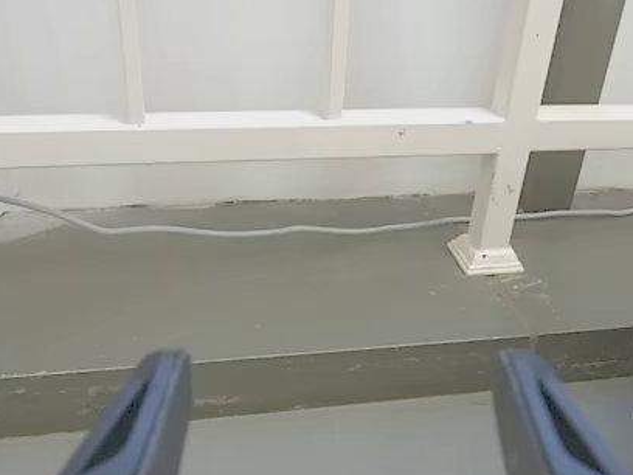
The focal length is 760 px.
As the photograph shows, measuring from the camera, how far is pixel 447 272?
870 mm

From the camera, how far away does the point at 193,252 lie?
2.894ft

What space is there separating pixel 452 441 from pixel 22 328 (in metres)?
0.440

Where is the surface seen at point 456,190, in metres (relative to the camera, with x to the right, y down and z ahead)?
(0.193, -0.063, 1.058)

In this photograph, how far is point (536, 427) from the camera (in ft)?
0.296

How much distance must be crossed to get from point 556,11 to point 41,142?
0.499 m

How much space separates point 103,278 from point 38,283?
0.068 m

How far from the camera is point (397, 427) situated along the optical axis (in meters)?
0.748

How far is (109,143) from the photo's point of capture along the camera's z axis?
0.721 metres

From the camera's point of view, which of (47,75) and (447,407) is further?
(47,75)

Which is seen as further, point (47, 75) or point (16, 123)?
point (47, 75)

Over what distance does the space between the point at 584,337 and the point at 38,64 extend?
69.5 centimetres

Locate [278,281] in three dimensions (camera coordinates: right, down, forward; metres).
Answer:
(-0.041, 0.049, 0.839)

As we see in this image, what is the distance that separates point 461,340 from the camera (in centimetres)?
76.4

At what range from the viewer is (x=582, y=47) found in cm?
98.0

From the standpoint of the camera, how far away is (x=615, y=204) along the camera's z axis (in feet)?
3.457

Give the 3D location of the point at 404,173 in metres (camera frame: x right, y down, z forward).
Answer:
(0.118, -0.085, 1.035)

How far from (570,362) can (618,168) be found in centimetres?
39.0

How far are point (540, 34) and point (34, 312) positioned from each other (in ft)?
1.873

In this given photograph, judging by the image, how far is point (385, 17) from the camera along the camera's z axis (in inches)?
38.43
